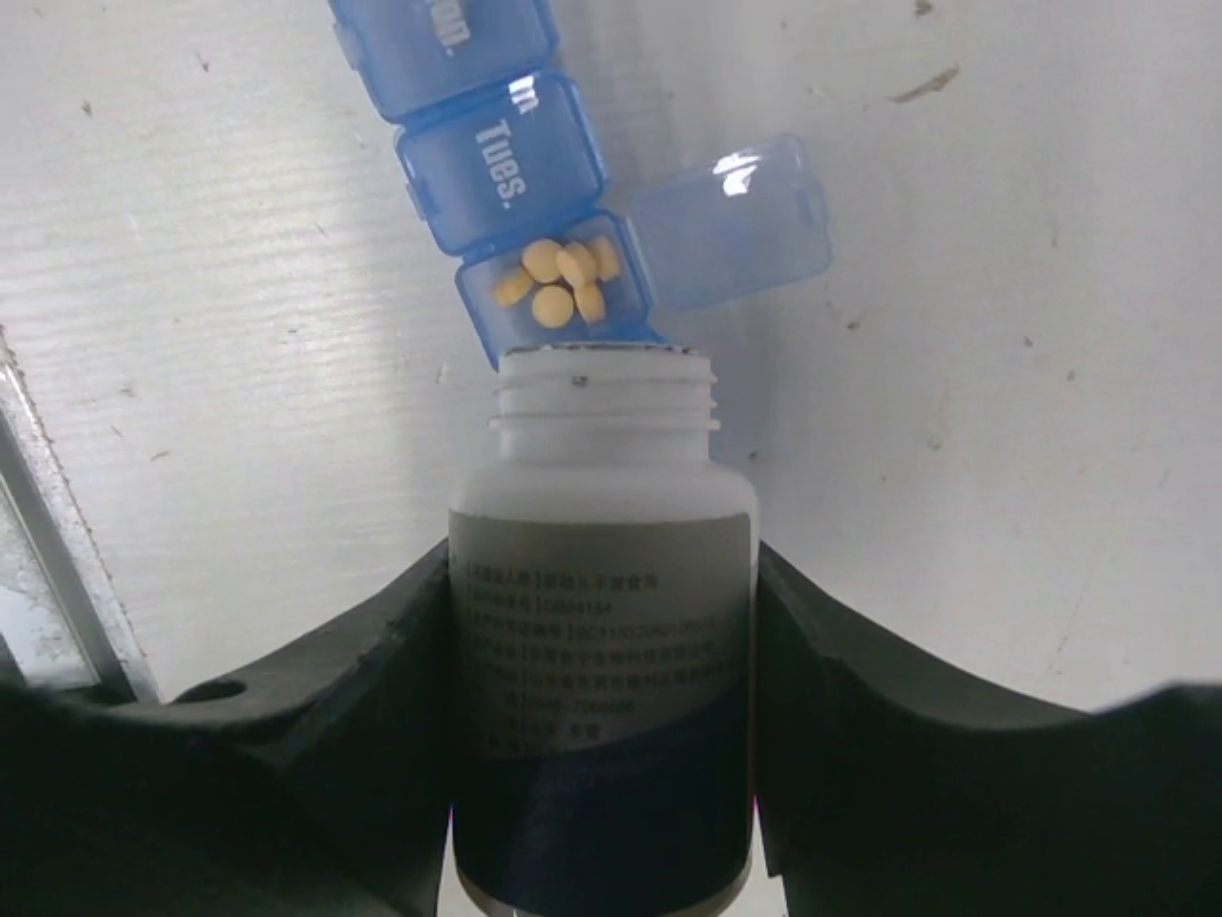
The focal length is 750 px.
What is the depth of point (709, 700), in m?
0.105
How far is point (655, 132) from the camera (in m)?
0.174
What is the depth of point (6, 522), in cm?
20.2
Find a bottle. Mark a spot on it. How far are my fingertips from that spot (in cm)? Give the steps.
Where the fingertips would meet: pixel (606, 552), depth ≈ 14.9 cm
Bottle: pixel (604, 545), depth ≈ 9.9 cm
Ahead = object depth − fingertip depth = 9.9 − 14.9 = -5.0 cm
Right of the fingertips ≈ 0.0 cm
Down from the fingertips ≈ -0.7 cm
Straight-line distance = √(ahead² + right² + down²) = √((-5.0)² + 0.0² + (-0.7)²) = 5.0 cm
